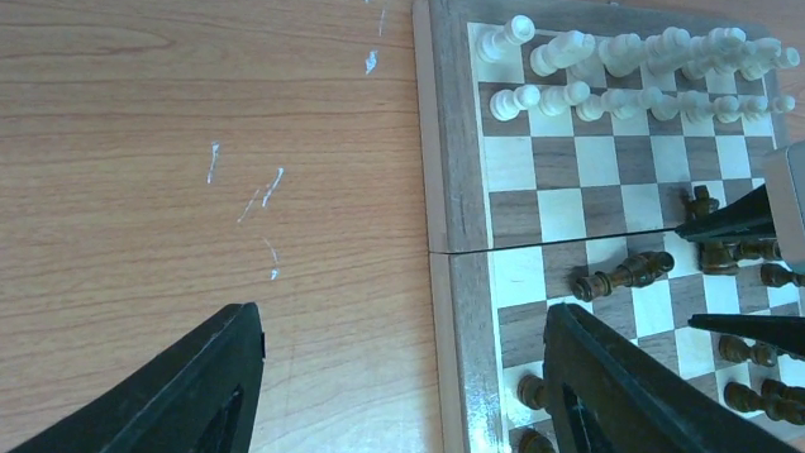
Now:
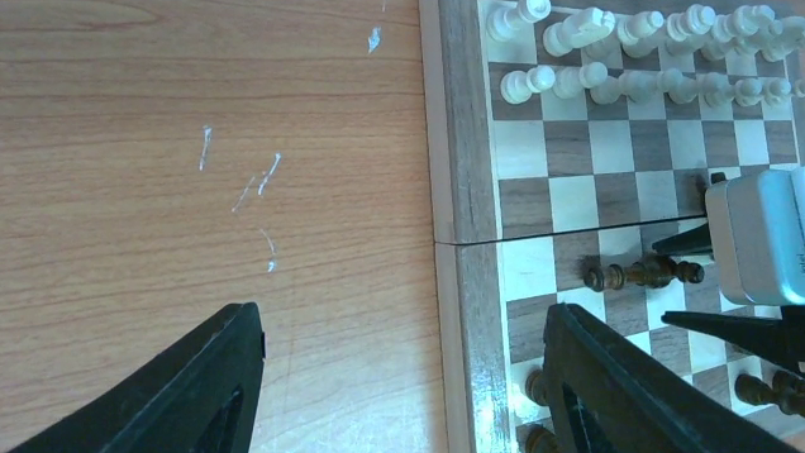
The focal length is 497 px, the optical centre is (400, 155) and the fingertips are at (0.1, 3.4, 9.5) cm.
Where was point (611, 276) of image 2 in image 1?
[597, 285]
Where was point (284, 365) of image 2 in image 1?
[285, 369]
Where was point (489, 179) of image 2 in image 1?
[480, 191]
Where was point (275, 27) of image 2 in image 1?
[279, 50]
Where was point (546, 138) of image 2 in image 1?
[534, 153]
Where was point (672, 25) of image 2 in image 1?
[650, 47]
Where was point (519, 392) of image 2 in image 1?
[511, 396]
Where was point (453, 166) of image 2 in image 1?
[446, 179]
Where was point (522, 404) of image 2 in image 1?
[514, 408]
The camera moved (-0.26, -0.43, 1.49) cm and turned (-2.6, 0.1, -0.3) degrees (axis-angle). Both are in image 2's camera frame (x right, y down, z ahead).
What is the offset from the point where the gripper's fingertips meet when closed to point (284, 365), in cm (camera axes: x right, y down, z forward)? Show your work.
Same point in image 1: (285, 369)
Lens distortion: small
Corrected for the turn = (285, 369) rotated by (2.6, -0.1, 0.3) degrees = (285, 342)
Parallax in y = 342 - 365 = -23 px
Pixels from centre = 342 - 155 = 187 px
Depth = (focal length × move down - pixels from centre × move ahead) / parallax = (497 × (-0.43) - 187 × 1.49) / (-23) = (-213.71 - 278.63) / (-23) = -492.34 / (-23) = 21.4 cm
Right of the camera = (x - centre x) × depth / focal length = (284 - 400) × 21.4 / 497 = -5.0 cm
Down from the camera = (y - centre y) × depth / focal length = (365 - 155) × 21.4 / 497 = 9.0 cm
Offset = (right, down, depth) - fingertips = (-5.0, 9.0, 21.4) - (0.1, 3.4, 9.5) = (-5.1, 5.6, 11.9) cm
Between the fingers? no
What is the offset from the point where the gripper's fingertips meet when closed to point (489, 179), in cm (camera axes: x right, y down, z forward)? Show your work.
Same point in image 1: (480, 191)
Lens distortion: small
Corrected for the turn = (480, 191) rotated by (2.6, -0.1, 0.3) degrees = (479, 169)
Parallax in x = 479 - 489 = -10 px
Pixels from centre = 479 - 400 = 79 px
Depth = (focal length × move right - pixels from centre × move ahead) / parallax = (497 × (-0.26) - 79 × 1.49) / (-10) = (-129.22 - 117.71) / (-10) = -246.93 / (-10) = 24.7 cm
Right of the camera = (x - centre x) × depth / focal length = (489 - 400) × 24.7 / 497 = 4.4 cm
Down from the camera = (y - centre y) × depth / focal length = (179 - 155) × 24.7 / 497 = 1.2 cm
Offset = (right, down, depth) - fingertips = (4.4, 1.2, 24.7) - (0.1, 3.4, 9.5) = (4.3, -2.2, 15.2) cm
Between the fingers? no
